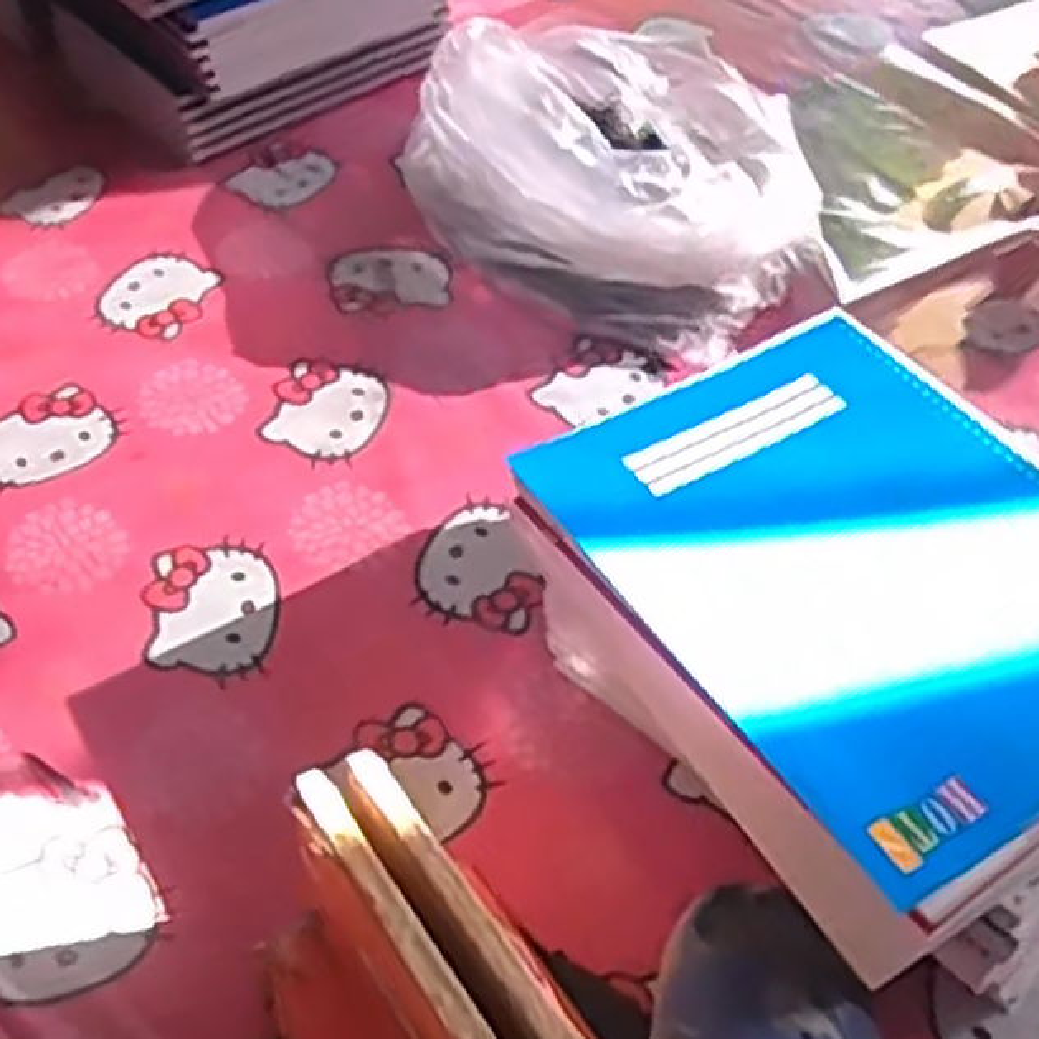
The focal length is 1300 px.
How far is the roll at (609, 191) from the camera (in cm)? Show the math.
Edge pixels: (406, 189), (818, 189)
Physical size ≈ 27.9 cm
Size in the image = 818 - 406 = 412 px
Depth = focal length · physical size / size in the image = 1300 · 27.9 / 412 = 88.0 cm
